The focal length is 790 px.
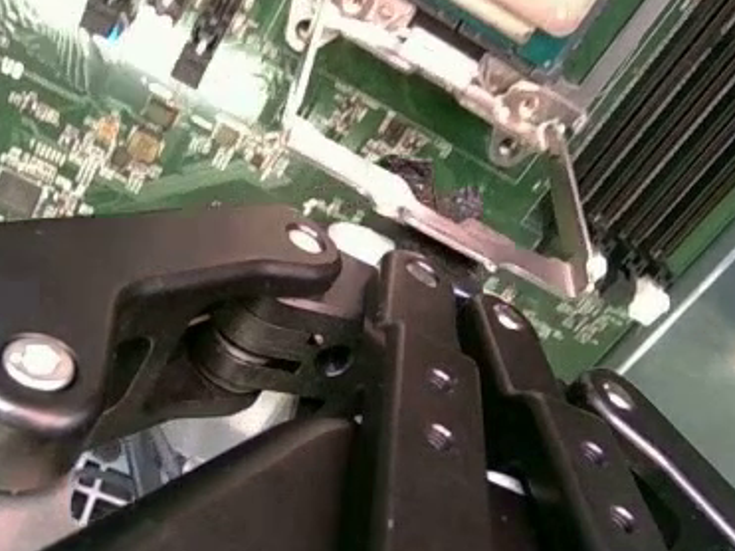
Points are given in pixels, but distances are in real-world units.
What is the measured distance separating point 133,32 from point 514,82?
84mm

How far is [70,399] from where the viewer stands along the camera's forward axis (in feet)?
0.225

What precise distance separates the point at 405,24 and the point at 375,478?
0.124 m

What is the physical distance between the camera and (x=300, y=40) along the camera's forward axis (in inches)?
6.99

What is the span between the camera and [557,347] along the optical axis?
8.90 inches

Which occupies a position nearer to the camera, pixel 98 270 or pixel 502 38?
pixel 98 270

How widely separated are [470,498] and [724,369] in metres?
0.135

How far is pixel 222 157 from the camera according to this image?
0.194 m

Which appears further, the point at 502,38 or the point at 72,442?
the point at 502,38

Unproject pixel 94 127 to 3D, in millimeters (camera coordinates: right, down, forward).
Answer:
(-66, -36, 189)

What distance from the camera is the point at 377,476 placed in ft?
0.242

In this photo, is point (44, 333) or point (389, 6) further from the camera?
point (389, 6)

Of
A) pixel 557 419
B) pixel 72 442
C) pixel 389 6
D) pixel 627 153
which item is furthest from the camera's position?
pixel 627 153

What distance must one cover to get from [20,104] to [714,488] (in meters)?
0.167

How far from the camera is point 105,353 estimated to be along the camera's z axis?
0.076 meters

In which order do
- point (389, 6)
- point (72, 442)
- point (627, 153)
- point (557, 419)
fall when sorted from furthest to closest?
point (627, 153) → point (389, 6) → point (557, 419) → point (72, 442)

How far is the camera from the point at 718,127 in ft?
0.621

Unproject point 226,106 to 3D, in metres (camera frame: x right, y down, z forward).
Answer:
(-0.033, -0.040, 0.187)

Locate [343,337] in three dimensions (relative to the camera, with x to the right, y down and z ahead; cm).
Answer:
(-0.4, 0.9, 11.5)

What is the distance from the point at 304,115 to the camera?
0.188 m

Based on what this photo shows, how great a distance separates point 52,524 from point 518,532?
4.9 cm

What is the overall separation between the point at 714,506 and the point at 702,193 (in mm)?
112

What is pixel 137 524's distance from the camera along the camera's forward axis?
0.064 meters
